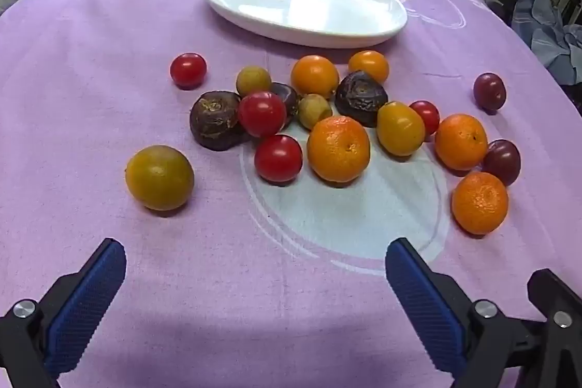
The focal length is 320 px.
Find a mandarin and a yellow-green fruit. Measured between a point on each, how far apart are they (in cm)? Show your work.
Mandarin: pixel (338, 148), depth ≈ 19.2 cm
Yellow-green fruit: pixel (159, 177), depth ≈ 16.8 cm
Difference across the image ≈ 10.5 cm
Depth difference = 19.2 − 16.8 = 2.4 cm
Distance = √(difference across the image² + depth difference²) = √(10.5² + 2.4²) = 10.8 cm
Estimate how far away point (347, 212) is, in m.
0.19
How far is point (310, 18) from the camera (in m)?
0.35
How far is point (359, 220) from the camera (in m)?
0.19
